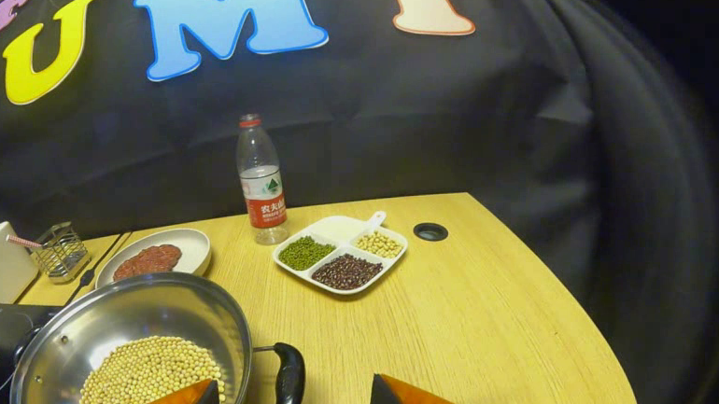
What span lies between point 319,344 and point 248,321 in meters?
0.094

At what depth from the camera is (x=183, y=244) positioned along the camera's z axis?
44.9 centimetres

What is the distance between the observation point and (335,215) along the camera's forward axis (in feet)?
1.623

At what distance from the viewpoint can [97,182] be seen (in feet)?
1.581

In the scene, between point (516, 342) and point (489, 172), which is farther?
point (489, 172)

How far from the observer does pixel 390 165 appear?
1.912 ft

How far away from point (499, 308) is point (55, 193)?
929mm

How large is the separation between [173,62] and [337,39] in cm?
30.6

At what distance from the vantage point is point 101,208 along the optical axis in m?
0.504

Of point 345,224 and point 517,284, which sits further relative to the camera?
point 345,224

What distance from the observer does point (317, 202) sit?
59.3 cm

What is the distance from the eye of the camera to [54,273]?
1.082ft

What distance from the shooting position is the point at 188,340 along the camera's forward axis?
0.788ft

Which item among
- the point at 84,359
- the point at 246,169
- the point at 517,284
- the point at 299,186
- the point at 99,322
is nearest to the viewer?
the point at 84,359

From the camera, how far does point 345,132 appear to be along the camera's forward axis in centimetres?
54.8

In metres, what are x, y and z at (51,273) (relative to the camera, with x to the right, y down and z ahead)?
(-0.577, 0.119, 0.327)

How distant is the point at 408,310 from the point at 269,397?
0.590 ft

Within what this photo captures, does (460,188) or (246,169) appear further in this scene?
(460,188)

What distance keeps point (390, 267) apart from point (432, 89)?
1.289 feet

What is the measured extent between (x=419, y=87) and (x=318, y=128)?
0.700 feet

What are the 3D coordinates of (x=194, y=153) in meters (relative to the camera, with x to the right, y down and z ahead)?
(-0.309, -0.121, 0.515)

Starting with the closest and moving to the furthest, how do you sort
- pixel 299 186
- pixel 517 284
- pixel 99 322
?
1. pixel 99 322
2. pixel 517 284
3. pixel 299 186

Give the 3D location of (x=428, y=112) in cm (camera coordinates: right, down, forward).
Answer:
(13.8, -19.8, 54.7)
